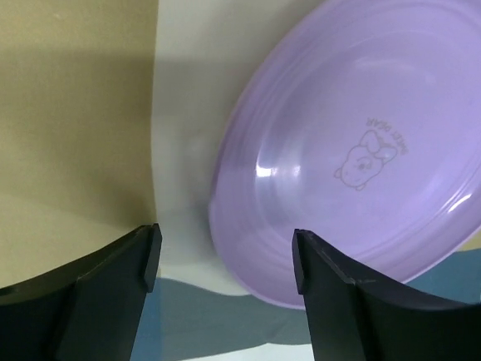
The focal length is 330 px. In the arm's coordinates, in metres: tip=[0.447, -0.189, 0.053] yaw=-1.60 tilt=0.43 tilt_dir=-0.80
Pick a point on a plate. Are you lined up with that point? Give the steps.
Plate: pixel (364, 139)
Where the gripper would land: (216, 216)
Offset right in the image ≈ 0.085 m
Offset up in the image ≈ 0.027 m
Image right, in the arm's axes = (cos(yaw), sin(yaw)) = (cos(-1.60), sin(-1.60)) = (-0.029, -1.000)
Image up, in the arm's axes = (-sin(yaw), cos(yaw)) = (1.000, -0.029)
Move = offset right × image right + offset up × image up = 0.085 × (-0.029, -1.000) + 0.027 × (1.000, -0.029) = (0.025, -0.086) m
New position = tip + move = (0.447, -0.189) + (0.025, -0.086) = (0.472, -0.275) m
Distance to move = √(0.025² + (-0.086)²) = 0.090 m
Lined up (within 0.02 m)? 0.090 ≥ 0.02, so no
